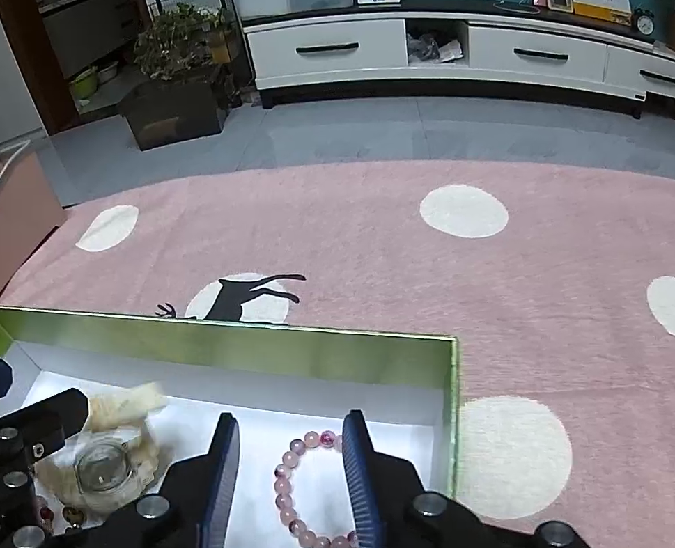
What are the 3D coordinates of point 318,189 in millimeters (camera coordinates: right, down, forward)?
(-16, -74, 369)

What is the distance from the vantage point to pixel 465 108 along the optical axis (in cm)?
152.4

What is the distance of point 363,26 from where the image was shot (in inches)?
54.75

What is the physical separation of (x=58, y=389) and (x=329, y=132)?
1.35 m

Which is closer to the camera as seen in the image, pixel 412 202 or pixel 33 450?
pixel 33 450

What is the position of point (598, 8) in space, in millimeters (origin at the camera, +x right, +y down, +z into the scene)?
(1172, -1188, 1354)

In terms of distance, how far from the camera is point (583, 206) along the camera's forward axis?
0.33m

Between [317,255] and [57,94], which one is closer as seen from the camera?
[317,255]

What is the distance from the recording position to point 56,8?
2.03 m

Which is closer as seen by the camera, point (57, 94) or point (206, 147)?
point (206, 147)

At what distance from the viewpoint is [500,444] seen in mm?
194

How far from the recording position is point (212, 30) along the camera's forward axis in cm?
153.5

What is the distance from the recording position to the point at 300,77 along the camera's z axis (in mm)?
1553

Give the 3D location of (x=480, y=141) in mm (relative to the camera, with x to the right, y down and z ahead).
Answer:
(480, -443, 1327)

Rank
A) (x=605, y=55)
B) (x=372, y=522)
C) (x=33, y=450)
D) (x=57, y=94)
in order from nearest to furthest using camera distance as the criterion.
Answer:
(x=372, y=522)
(x=33, y=450)
(x=605, y=55)
(x=57, y=94)

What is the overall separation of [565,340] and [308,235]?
199 mm

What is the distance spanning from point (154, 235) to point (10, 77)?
8.160 ft

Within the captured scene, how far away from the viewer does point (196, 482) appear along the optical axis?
0.09 meters

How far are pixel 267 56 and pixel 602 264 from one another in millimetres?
1540

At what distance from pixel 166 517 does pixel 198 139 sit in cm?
168.3

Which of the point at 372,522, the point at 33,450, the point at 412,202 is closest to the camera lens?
the point at 372,522

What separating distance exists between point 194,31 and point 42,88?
118.2 cm

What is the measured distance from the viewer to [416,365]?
0.554 ft
